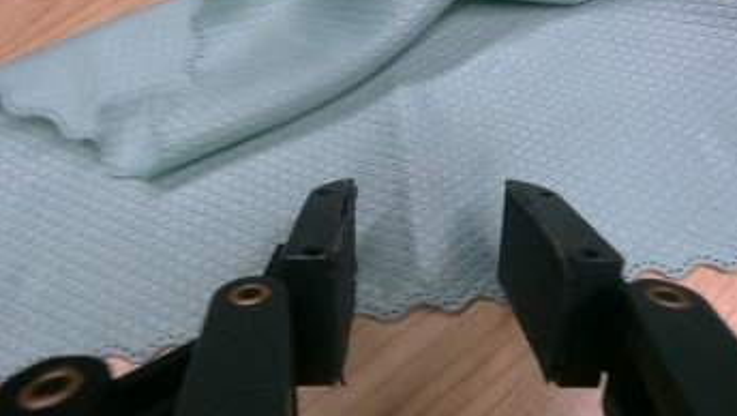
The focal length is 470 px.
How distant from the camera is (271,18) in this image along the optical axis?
146 millimetres

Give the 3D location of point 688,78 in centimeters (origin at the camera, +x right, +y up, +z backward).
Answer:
(9.4, 3.8, -13.2)

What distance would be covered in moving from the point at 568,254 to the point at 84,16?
0.161 meters

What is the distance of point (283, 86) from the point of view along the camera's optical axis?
0.134 m

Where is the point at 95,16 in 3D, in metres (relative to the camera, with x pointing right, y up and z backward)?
(-0.088, 0.062, -0.150)

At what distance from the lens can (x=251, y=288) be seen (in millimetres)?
70

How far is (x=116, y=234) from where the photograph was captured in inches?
4.60

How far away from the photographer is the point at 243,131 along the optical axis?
0.128m

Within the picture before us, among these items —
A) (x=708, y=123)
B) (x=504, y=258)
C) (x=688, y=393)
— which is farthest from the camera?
(x=708, y=123)

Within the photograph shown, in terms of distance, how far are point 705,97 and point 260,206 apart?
12.9cm

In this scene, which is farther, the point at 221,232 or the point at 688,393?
the point at 221,232

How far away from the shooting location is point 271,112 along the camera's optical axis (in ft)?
0.429

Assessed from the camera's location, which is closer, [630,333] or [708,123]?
[630,333]

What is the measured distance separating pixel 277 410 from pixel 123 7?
0.495 feet

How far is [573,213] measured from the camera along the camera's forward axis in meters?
0.080

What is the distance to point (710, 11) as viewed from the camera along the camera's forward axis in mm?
143
